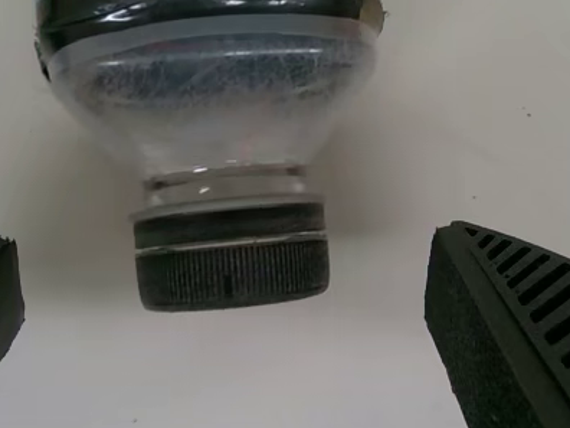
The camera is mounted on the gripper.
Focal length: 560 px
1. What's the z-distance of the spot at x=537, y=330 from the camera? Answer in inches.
roughly 3.3in
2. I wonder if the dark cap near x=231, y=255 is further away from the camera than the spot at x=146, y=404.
no
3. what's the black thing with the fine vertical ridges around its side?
A screw-on bottle cap
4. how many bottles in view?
There is one bottle in view.
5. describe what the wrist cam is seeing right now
A clear plastic bottle with a ribbed black cap and a dark wrap or label is in view, with its cap end pointing toward the bottom of the image. It's against a plain off-white surface with a few tiny dark specks. Black gripper fingers show at the left and right edges, and neither is touching the bottle.
